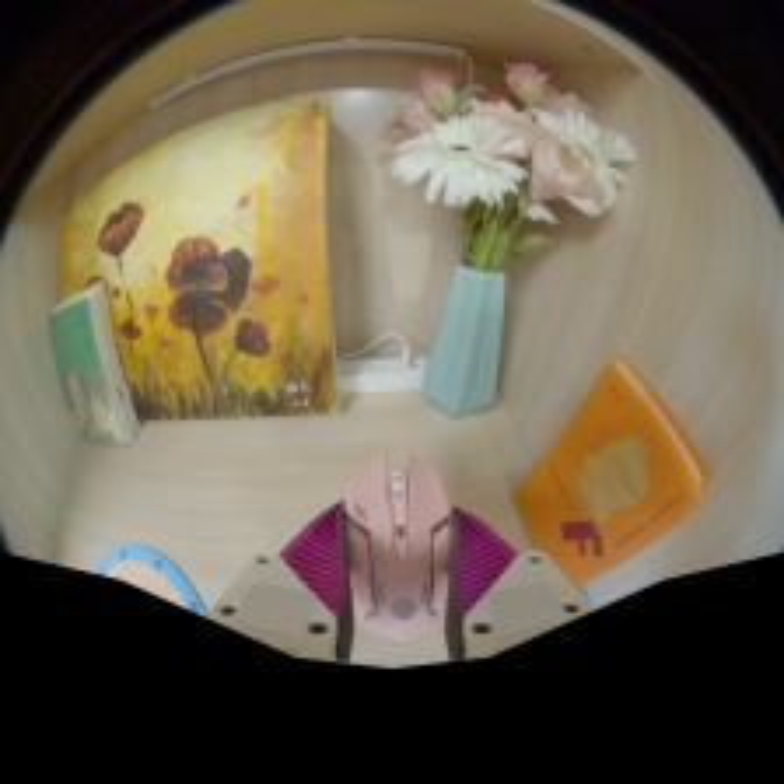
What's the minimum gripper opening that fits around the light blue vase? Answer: Roughly 7.0cm.
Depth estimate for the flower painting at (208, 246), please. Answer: Roughly 26.3cm.
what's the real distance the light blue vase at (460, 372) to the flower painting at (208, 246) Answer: Roughly 31.7cm.
